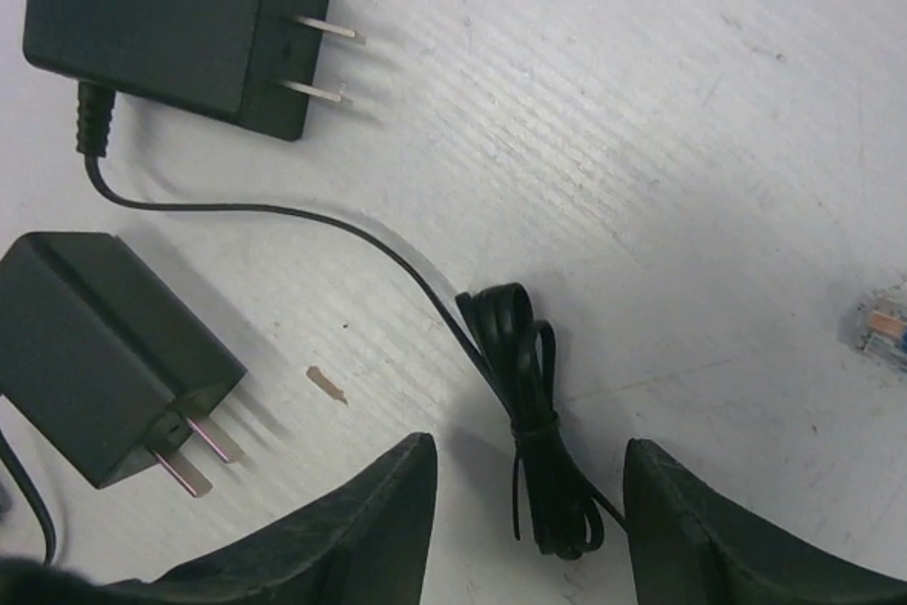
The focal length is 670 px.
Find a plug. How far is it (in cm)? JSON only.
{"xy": [79, 333], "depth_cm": 14.1}
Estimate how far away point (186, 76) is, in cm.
12.9
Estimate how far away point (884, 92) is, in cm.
13.2
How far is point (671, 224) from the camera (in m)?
0.14
